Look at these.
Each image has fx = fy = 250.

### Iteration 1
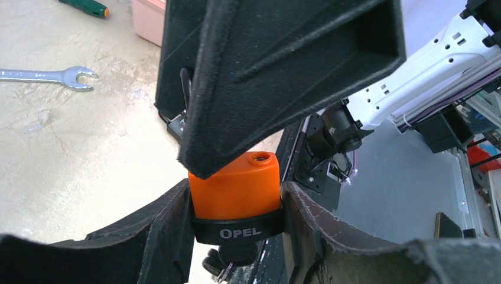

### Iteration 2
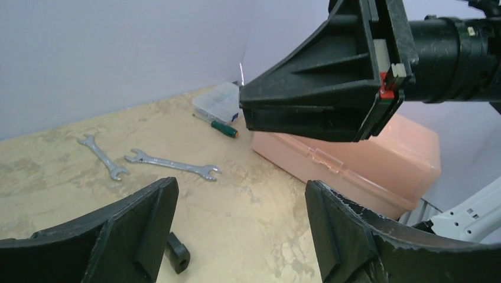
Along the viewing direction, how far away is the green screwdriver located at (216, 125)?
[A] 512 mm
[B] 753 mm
[B] 753 mm
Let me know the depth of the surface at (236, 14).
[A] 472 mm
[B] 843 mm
[B] 843 mm
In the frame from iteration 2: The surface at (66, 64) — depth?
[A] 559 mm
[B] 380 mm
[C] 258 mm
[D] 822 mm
[A] 559 mm
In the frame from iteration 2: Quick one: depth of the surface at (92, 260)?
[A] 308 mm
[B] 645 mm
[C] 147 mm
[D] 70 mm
[D] 70 mm
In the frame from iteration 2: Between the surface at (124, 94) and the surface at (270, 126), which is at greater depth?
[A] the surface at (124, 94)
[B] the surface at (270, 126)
[A] the surface at (124, 94)
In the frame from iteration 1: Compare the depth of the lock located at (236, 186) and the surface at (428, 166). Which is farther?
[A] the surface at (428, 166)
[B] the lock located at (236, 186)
[A] the surface at (428, 166)
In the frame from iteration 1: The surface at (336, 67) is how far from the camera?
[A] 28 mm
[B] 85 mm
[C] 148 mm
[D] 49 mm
[B] 85 mm
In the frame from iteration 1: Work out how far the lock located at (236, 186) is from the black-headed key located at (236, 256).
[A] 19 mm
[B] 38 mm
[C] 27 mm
[B] 38 mm
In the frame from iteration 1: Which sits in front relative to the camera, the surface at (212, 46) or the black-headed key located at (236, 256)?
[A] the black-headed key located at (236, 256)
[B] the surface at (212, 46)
[B] the surface at (212, 46)
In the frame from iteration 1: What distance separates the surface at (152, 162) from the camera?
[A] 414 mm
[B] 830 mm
[A] 414 mm
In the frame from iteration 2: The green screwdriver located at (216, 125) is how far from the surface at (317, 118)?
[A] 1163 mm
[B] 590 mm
[B] 590 mm
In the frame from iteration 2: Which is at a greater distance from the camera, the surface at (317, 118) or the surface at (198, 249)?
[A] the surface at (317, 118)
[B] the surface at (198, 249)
[B] the surface at (198, 249)
